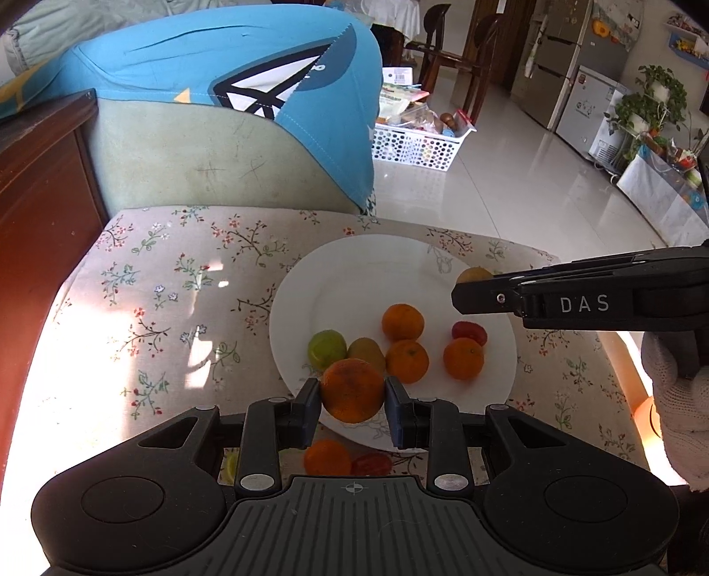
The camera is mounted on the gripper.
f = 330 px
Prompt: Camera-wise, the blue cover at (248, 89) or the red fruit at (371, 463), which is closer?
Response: The red fruit

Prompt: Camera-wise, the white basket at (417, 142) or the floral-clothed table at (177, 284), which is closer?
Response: The floral-clothed table

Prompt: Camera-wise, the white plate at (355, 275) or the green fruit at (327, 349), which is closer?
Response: The green fruit

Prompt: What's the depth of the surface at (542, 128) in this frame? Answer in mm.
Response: 2237 mm

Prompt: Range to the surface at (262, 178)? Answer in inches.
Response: 12.4 in

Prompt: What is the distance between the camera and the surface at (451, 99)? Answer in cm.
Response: 218.0 cm

